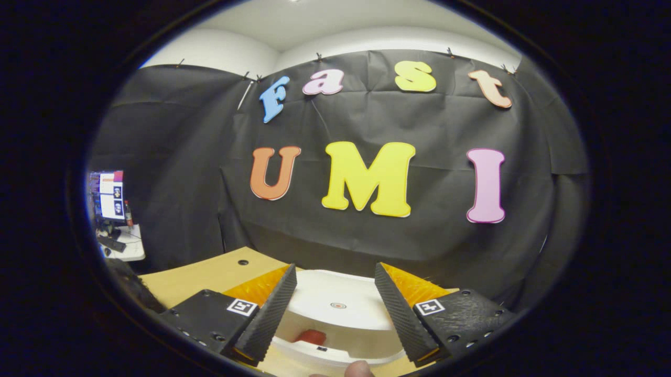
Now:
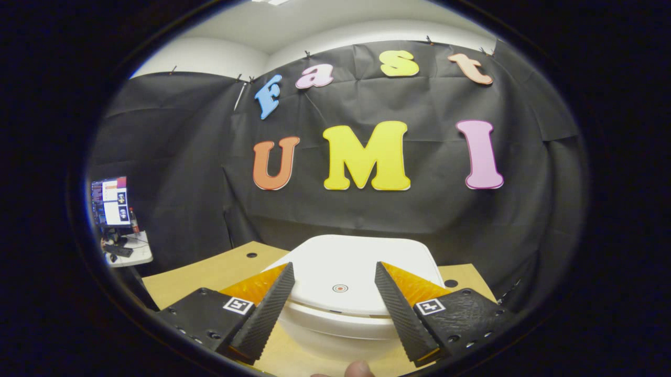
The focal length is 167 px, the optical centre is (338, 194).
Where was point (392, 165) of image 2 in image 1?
[394, 190]
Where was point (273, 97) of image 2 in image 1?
[278, 100]
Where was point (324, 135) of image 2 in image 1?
[326, 149]
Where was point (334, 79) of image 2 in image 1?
[343, 87]
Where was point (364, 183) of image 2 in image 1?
[363, 205]
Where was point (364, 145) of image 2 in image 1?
[367, 166]
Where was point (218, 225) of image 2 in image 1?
[212, 227]
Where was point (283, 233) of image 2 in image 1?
[277, 245]
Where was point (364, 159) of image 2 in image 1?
[366, 180]
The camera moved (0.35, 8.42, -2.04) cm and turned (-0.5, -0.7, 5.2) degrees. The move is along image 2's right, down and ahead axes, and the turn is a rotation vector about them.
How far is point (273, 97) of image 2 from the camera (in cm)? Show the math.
In image 1: (278, 100)
Lens distortion: too large to triangulate
Depth ≈ 84.8 cm
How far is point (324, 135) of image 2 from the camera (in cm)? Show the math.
In image 1: (326, 149)
Lens distortion: too large to triangulate
Depth ≈ 70.8 cm
